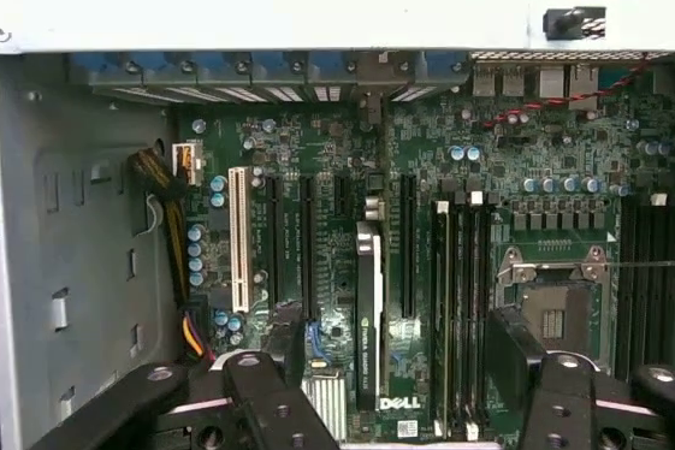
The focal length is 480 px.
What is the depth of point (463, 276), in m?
0.30
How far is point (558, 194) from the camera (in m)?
0.30
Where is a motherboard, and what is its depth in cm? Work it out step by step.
Position in the image: (408, 215)
Edge pixels: (189, 254), (620, 254)
Size in the image = 620 - 189 = 431 px
Real size ~ 27.2 cm
Distance from the camera = focal length * real size / size in the image = 480 * 27.2 / 431 = 30.3 cm
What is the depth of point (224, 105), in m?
0.28
